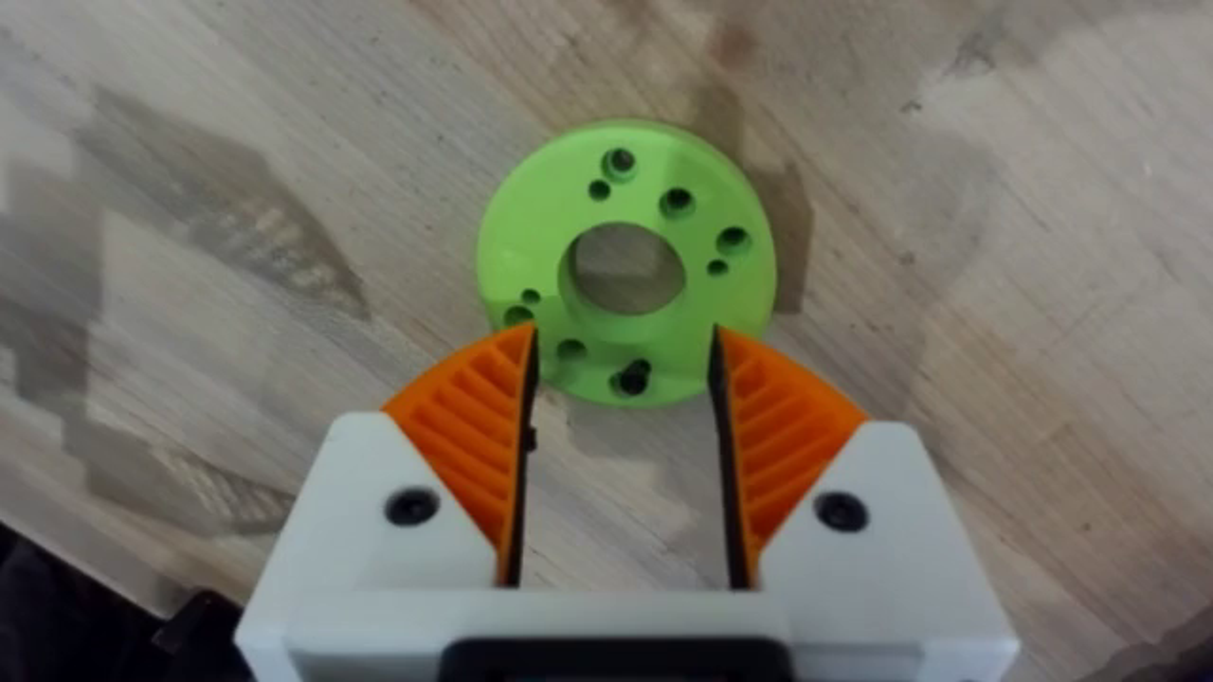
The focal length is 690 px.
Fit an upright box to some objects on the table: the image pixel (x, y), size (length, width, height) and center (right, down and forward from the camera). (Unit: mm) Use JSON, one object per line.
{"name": "green plastic ring", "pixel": [671, 182], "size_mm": [84, 84, 29], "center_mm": [7, -26, 212]}

